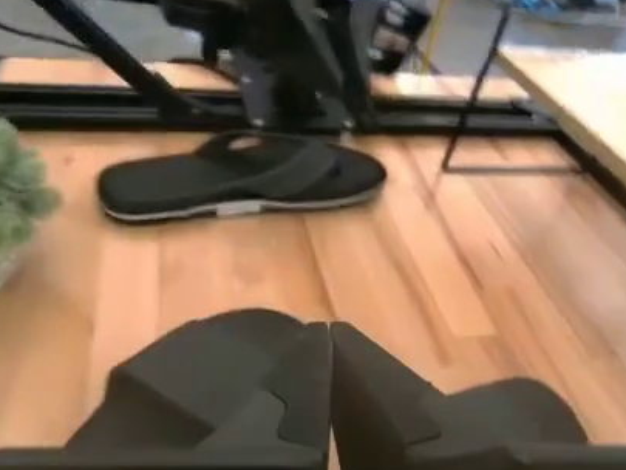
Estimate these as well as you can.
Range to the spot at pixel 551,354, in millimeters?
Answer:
407 mm
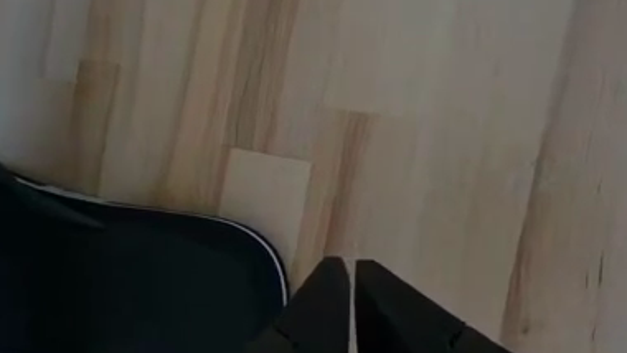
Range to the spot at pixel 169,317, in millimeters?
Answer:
250 mm
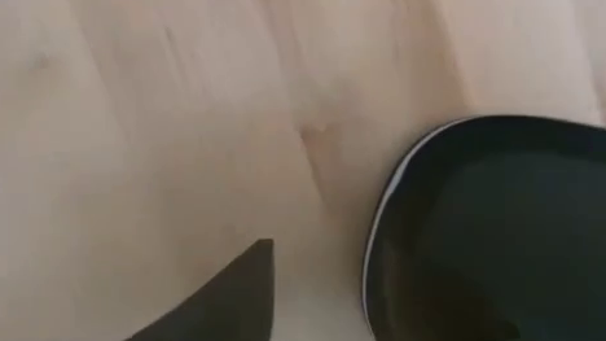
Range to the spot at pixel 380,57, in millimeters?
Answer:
118 mm
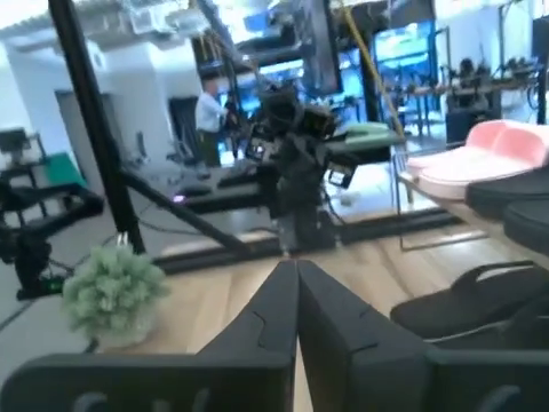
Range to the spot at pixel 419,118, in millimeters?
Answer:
4833 mm
